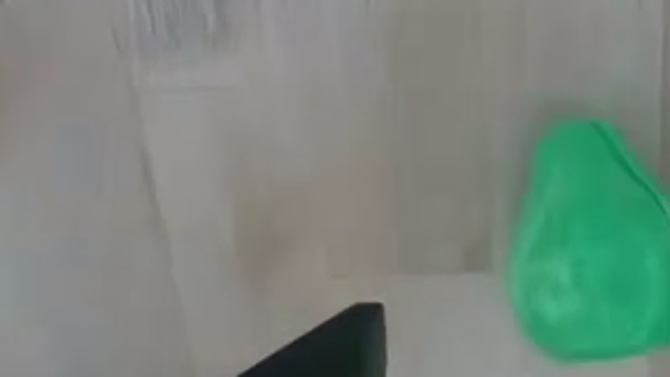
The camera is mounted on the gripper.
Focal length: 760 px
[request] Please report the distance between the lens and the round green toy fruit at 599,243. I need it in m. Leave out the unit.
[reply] 0.163
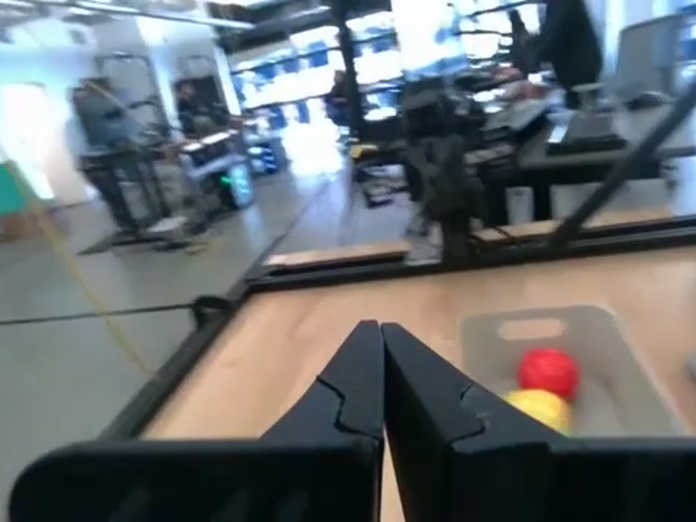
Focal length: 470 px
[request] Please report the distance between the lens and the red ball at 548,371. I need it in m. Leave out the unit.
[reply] 0.420
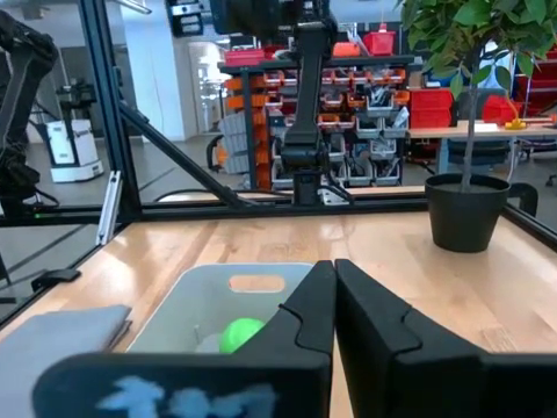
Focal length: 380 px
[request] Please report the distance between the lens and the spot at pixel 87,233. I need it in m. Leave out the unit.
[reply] 3.049
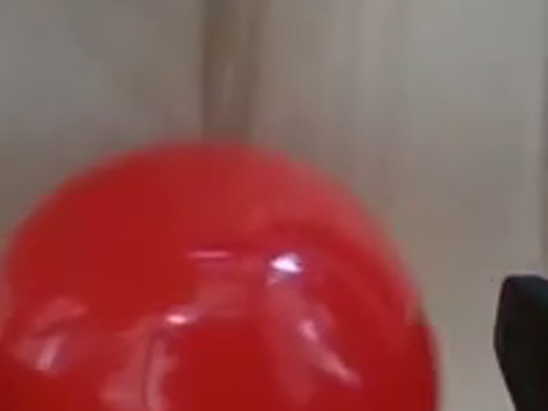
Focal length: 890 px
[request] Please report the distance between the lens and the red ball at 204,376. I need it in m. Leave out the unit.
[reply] 0.089
